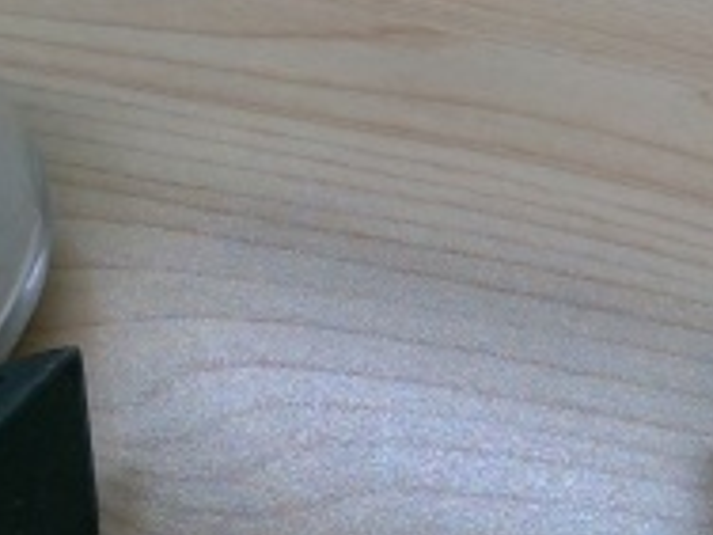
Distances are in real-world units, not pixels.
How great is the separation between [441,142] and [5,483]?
12.0cm

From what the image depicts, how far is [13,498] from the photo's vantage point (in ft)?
0.254

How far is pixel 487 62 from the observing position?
0.187 meters

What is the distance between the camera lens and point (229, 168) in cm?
16.9

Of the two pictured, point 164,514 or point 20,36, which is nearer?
point 164,514

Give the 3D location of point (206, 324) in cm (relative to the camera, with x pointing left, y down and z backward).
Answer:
(2.7, 1.1, -15.0)

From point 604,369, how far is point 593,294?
0.016m

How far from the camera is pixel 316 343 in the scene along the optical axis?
149 millimetres

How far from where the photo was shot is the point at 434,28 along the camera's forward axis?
0.630 feet

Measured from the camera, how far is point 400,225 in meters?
0.163

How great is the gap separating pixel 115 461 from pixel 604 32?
0.465 feet

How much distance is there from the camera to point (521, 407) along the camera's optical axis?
0.143m

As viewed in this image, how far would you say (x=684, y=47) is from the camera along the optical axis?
0.191 metres

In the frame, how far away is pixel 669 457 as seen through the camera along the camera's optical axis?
0.454 feet

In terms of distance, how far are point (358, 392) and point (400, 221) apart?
3.7 cm

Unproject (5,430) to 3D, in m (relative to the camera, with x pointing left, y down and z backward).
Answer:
(0.033, 0.015, -0.077)

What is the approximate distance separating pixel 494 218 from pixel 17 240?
88 mm

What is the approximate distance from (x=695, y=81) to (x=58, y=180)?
0.138 m

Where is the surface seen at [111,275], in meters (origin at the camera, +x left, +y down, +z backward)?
(0.046, 0.002, -0.155)
